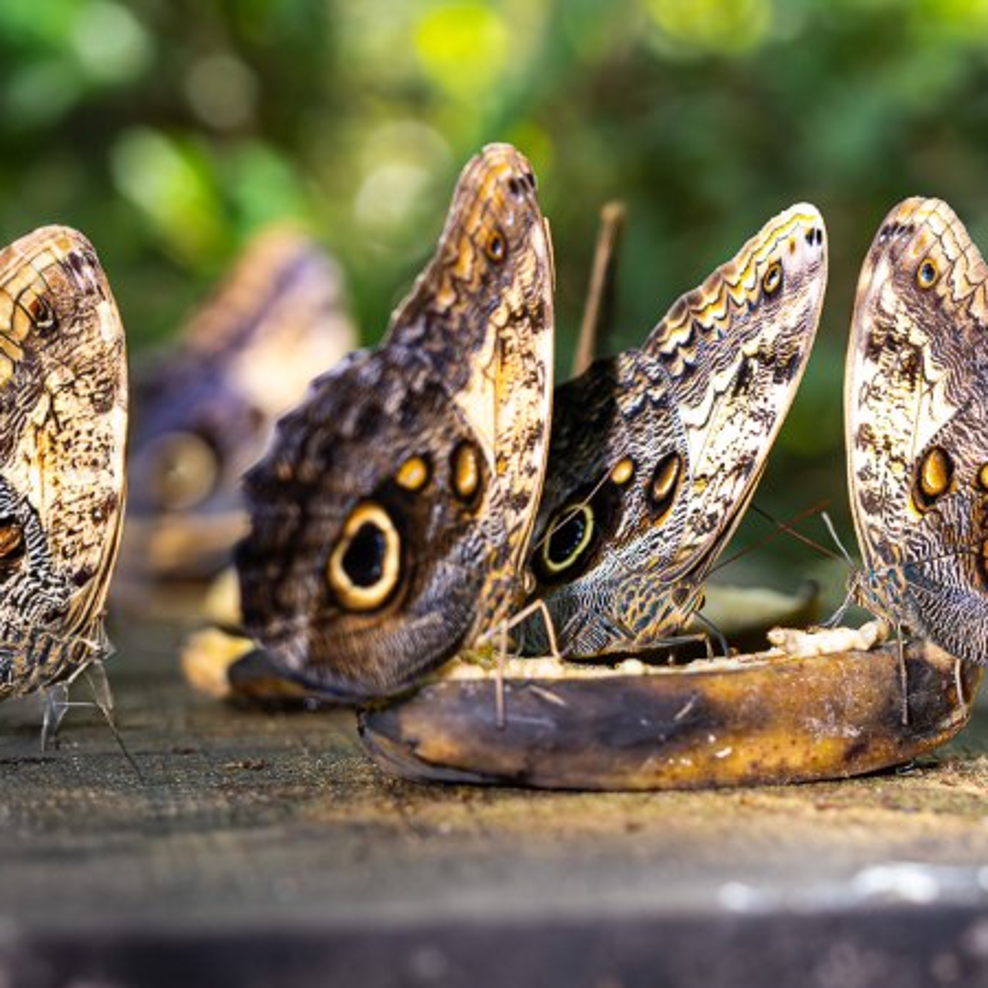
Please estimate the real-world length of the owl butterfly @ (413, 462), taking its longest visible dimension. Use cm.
Approximately 11.4 centimetres
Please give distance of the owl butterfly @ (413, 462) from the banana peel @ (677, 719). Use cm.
Approximately 7.4 centimetres
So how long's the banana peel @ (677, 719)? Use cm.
Approximately 12.1 centimetres
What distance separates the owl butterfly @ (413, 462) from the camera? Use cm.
Approximately 51.5 centimetres
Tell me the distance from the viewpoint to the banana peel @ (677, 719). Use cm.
Approximately 50.7 centimetres
